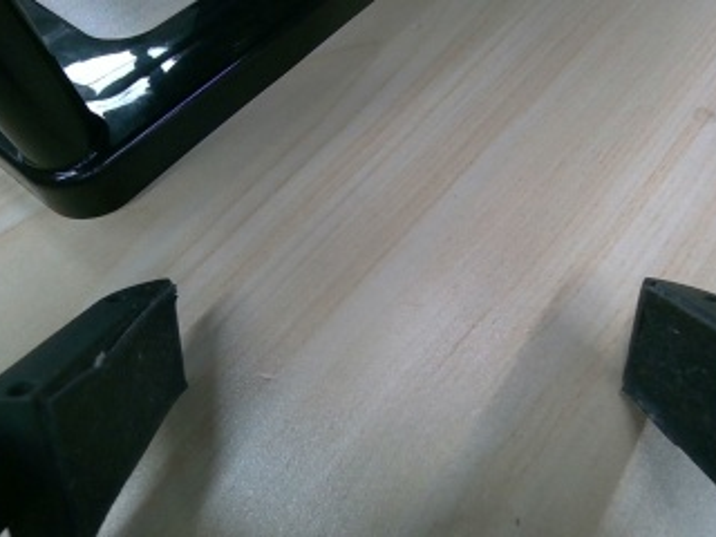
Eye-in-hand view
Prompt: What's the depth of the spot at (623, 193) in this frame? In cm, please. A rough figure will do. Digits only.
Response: 12

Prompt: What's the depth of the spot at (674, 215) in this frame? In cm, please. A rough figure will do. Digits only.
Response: 12

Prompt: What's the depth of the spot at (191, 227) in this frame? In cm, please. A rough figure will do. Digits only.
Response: 11

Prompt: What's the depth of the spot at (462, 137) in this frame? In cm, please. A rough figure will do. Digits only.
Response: 13

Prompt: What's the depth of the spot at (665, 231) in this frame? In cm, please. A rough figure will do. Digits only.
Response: 12

